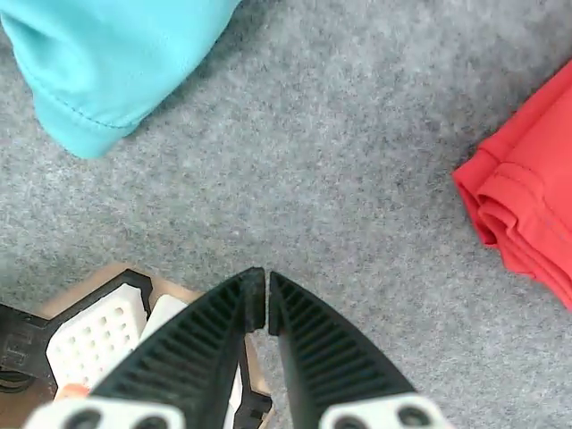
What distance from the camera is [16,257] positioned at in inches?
8.43

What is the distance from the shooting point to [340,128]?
195 millimetres

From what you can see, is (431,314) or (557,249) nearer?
(557,249)

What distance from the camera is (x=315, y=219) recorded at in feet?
0.70

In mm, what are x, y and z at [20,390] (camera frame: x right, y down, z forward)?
(-166, 106, 243)

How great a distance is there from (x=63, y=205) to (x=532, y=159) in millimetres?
220

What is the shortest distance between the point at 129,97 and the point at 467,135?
0.509ft

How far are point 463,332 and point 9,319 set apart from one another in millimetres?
262

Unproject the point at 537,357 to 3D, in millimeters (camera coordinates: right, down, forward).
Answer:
(152, 89, 253)

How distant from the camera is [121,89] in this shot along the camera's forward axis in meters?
0.15

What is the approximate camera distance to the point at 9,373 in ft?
0.79

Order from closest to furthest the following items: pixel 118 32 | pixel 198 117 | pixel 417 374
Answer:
pixel 118 32, pixel 198 117, pixel 417 374

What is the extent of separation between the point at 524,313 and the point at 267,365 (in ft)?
0.51

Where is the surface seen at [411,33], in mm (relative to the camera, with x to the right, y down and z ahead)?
(52, -81, 180)

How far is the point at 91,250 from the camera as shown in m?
0.21

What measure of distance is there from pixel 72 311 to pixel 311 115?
0.17m

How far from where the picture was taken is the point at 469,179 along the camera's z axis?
0.623 feet

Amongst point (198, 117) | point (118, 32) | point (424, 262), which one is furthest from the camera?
point (424, 262)

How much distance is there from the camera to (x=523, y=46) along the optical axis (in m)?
0.18

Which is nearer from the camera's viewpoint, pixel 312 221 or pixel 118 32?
pixel 118 32

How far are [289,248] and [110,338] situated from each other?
105 millimetres

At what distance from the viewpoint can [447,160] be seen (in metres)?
0.20
